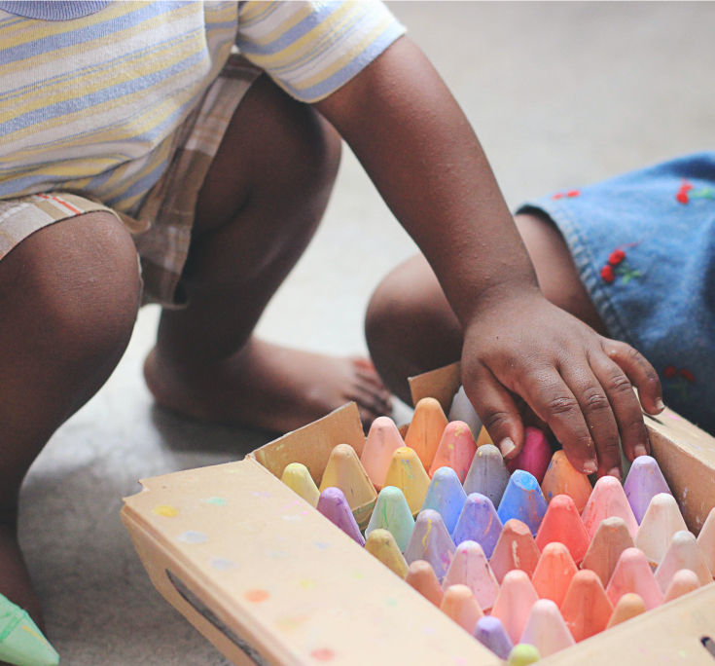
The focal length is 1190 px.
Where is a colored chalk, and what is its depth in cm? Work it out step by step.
Location: (350, 481)
Opposite edges: (334, 449), (369, 518)
Size in the image = √((369 − 334)² + (518 − 449)²) = 77 px
True size ≈ 3.7 cm
Depth = focal length × true size ÷ size in the image = 1190 × 3.7 ÷ 77 = 57.2 cm
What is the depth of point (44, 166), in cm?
60.8
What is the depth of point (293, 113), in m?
0.693
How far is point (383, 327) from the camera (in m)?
0.754
